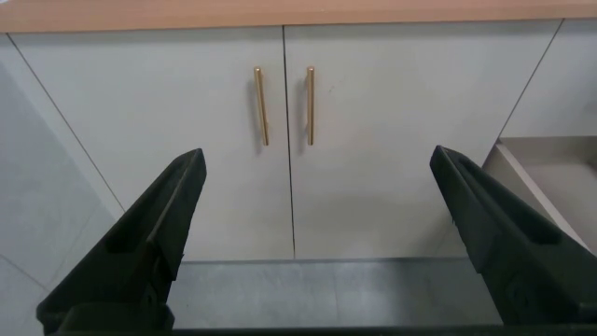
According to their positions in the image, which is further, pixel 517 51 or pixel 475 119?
pixel 475 119

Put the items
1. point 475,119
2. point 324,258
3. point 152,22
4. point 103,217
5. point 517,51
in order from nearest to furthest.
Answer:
point 152,22
point 517,51
point 475,119
point 103,217
point 324,258

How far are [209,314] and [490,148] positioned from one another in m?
0.838

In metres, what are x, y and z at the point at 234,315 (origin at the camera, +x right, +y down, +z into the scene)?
(-0.183, 0.418, 0.883)

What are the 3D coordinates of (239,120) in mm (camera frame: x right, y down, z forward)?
(-103, -90, 540)

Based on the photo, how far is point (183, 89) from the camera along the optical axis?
19.29 inches

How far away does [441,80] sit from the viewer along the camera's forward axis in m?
0.497

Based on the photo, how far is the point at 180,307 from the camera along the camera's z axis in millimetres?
893

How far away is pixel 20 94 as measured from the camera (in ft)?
1.566

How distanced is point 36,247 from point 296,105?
512 millimetres

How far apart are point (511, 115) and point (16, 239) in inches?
34.45

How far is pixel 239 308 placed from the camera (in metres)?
0.897

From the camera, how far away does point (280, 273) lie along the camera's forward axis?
0.978 metres

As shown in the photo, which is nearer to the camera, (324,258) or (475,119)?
(475,119)

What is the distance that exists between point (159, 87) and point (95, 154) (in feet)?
0.701

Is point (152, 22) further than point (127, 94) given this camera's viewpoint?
No

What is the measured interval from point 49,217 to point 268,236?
46.1cm

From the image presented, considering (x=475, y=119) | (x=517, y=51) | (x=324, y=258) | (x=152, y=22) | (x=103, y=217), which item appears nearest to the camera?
(x=152, y=22)

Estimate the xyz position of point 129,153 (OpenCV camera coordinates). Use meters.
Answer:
(-0.322, -0.034, 0.580)

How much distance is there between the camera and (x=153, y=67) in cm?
46.2

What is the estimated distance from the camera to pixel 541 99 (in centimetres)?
53.3

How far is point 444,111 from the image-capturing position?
1.779 ft

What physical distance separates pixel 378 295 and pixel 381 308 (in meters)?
0.039
